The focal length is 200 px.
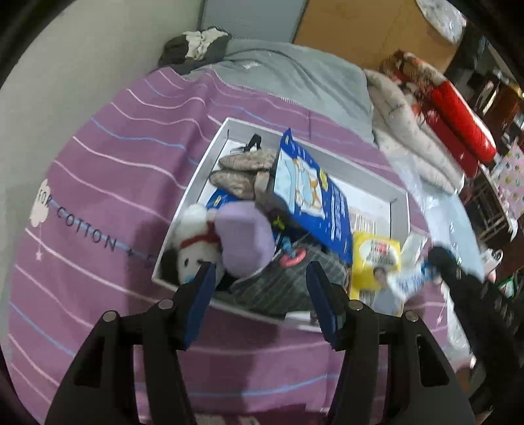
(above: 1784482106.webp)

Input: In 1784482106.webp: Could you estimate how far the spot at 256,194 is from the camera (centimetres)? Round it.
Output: 18 cm
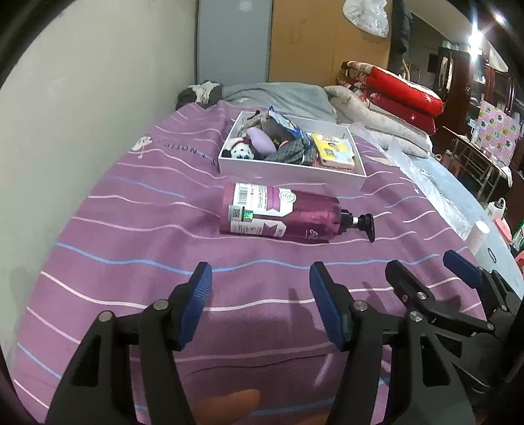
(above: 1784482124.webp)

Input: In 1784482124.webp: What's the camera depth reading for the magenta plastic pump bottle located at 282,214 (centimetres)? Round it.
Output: 20 cm
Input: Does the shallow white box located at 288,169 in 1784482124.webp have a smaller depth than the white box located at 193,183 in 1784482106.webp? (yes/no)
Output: no
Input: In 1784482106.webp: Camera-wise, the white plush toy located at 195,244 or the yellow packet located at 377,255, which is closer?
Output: the white plush toy
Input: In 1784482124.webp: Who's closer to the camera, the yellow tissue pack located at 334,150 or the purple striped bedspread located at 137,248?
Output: the purple striped bedspread
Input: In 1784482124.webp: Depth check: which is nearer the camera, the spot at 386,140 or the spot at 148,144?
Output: the spot at 148,144
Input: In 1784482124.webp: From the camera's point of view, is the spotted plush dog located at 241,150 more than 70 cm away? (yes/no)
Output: no
